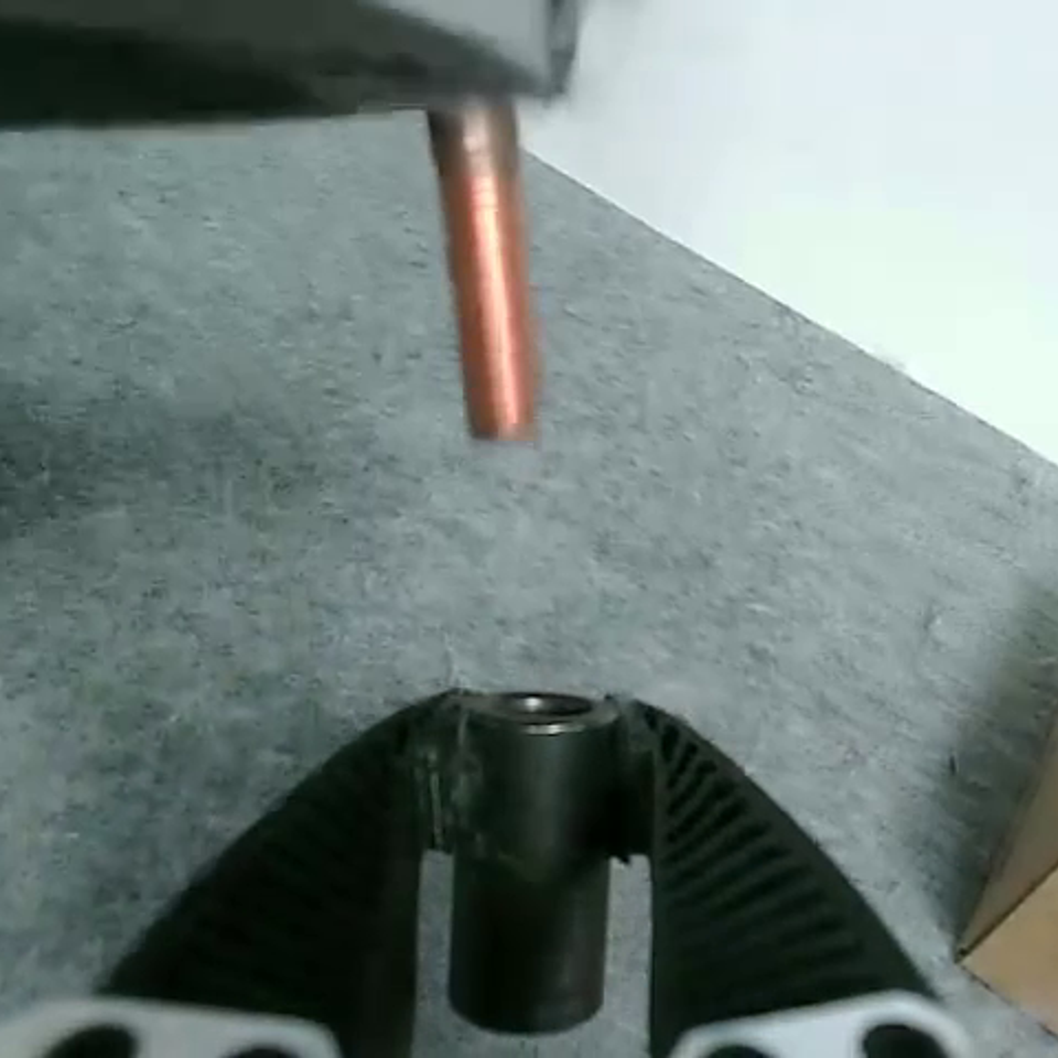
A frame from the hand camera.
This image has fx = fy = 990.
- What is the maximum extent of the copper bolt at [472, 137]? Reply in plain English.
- Around 3.3 cm, longest side.
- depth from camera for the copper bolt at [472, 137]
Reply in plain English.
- 9.7 cm, roughly.
